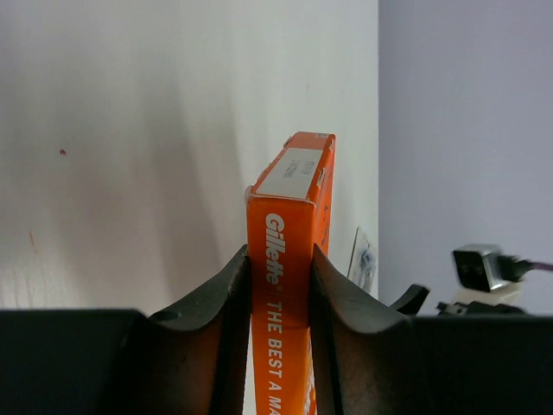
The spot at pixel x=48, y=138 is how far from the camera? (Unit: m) Around 0.16 m.
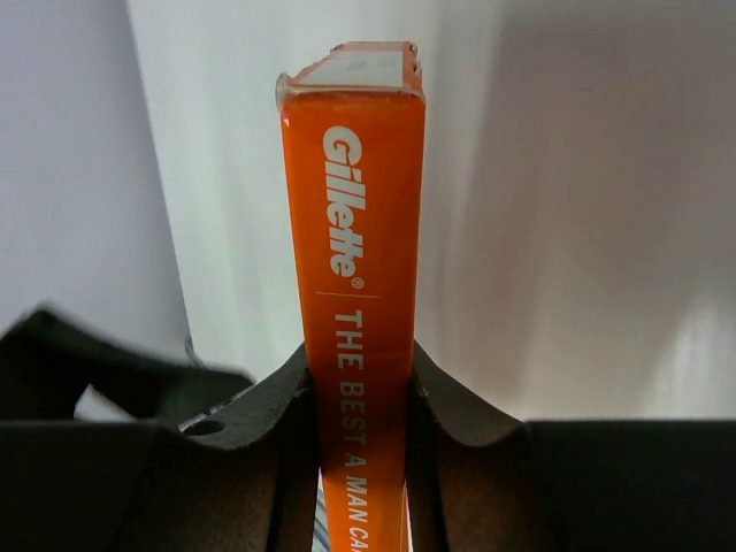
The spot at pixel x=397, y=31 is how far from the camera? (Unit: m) Around 0.22 m.
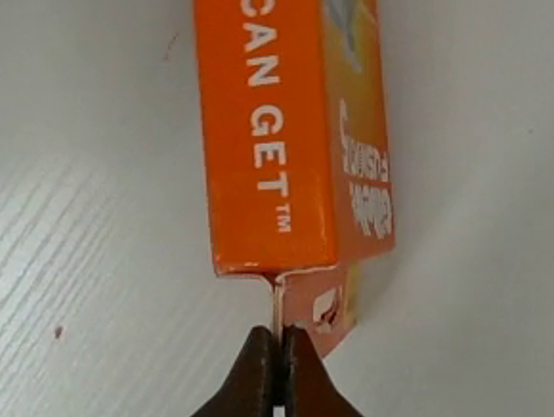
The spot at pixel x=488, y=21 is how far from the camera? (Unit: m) Around 0.25 m.
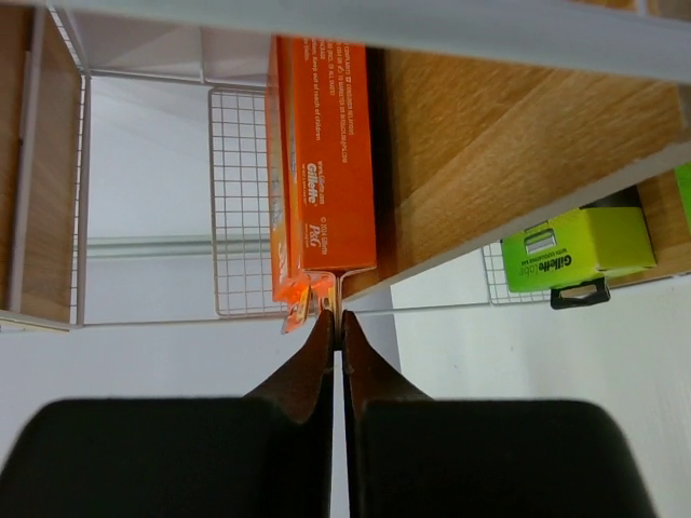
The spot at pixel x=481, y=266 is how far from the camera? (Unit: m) Around 0.52 m.
